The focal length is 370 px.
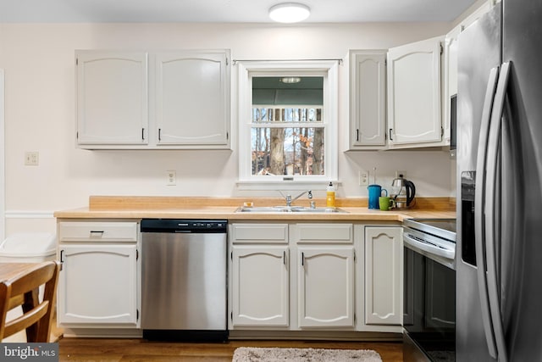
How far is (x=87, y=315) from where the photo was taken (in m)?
2.46

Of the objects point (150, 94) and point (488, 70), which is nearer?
point (488, 70)

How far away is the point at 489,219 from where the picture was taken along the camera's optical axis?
1066mm

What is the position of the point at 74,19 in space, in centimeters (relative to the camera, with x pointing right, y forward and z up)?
(-160, 300, 131)

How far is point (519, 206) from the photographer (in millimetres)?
1027

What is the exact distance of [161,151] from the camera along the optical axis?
9.96ft

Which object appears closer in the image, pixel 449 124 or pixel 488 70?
pixel 488 70

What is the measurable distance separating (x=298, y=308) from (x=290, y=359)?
0.32 meters

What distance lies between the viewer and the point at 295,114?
3133 mm

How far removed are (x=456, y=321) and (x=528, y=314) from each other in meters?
0.44

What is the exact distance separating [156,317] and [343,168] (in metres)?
1.81

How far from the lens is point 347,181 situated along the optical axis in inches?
121

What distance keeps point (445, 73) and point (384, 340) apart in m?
1.85

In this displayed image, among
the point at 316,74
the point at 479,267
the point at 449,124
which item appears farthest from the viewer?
the point at 316,74

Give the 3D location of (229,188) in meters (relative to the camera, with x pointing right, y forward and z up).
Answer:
(-0.35, 3.07, -0.06)

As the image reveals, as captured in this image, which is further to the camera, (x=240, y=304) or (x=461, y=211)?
(x=240, y=304)

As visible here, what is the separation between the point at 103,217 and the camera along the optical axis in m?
2.45

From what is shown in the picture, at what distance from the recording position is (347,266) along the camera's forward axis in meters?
2.44

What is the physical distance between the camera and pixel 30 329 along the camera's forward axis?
3.54 feet

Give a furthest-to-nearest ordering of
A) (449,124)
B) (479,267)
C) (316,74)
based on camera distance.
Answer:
(316,74)
(449,124)
(479,267)

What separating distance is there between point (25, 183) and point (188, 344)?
1.94m

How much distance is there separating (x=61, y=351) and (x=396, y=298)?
221cm

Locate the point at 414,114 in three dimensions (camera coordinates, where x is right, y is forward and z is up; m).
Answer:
(1.00, 2.56, 0.46)
